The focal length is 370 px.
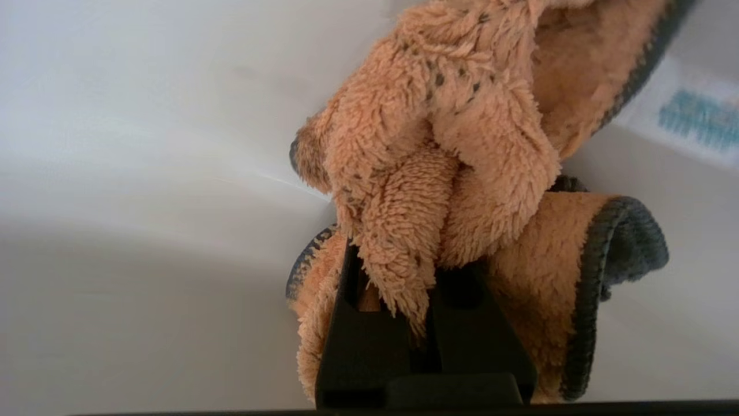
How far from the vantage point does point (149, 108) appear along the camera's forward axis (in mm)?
139

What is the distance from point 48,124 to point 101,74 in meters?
0.04

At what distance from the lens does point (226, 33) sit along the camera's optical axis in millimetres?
120

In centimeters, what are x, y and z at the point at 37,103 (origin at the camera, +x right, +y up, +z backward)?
(-13.3, 4.2, -14.7)

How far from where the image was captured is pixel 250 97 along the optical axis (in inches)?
5.11

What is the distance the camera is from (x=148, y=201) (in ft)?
0.54

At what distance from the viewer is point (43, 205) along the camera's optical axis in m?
0.17

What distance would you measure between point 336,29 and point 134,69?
3.01 inches

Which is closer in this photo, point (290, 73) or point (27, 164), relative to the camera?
point (290, 73)

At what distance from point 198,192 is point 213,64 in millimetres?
56

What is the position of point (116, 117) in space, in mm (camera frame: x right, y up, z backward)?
(-100, 36, -144)

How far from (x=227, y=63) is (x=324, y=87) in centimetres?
3.4

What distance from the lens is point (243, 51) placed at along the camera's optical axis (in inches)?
4.78

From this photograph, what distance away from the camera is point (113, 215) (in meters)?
0.17

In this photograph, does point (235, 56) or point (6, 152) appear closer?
point (235, 56)

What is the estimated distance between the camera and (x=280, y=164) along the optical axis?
0.14 meters
